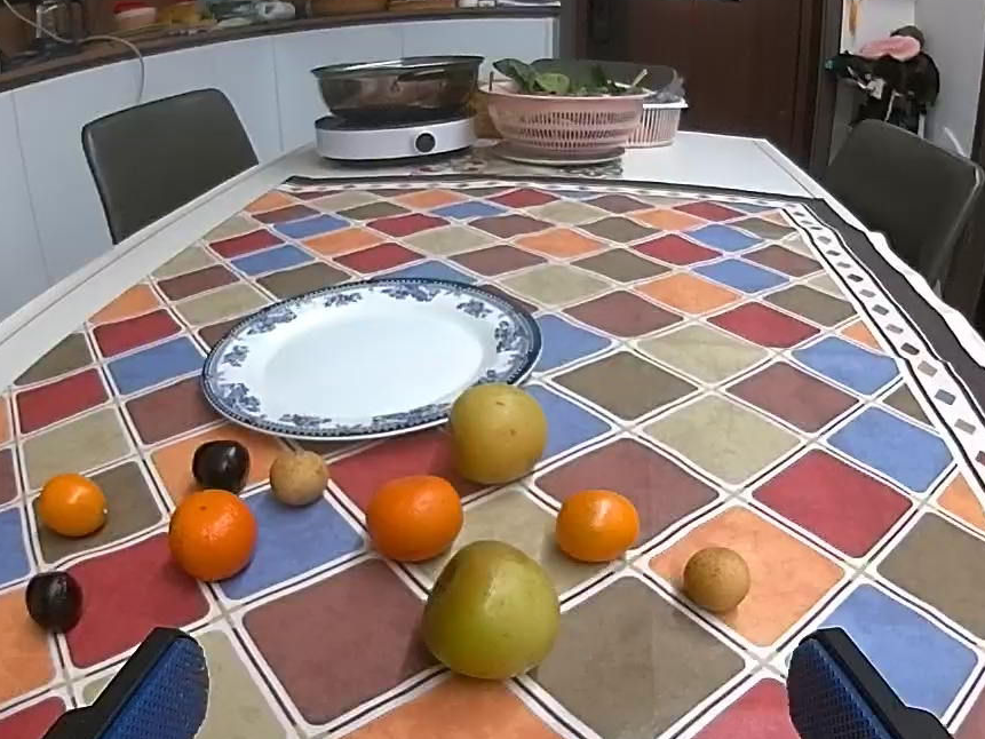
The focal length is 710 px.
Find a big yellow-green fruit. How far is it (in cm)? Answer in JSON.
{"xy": [490, 613], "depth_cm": 22.6}
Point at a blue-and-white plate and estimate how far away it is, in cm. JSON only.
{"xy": [357, 360], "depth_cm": 45.5}
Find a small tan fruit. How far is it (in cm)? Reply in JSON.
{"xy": [719, 582], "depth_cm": 26.1}
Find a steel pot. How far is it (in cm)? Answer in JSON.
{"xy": [433, 86], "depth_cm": 90.3}
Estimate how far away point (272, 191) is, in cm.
88.2
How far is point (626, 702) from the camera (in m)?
0.237
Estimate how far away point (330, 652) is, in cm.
25.8
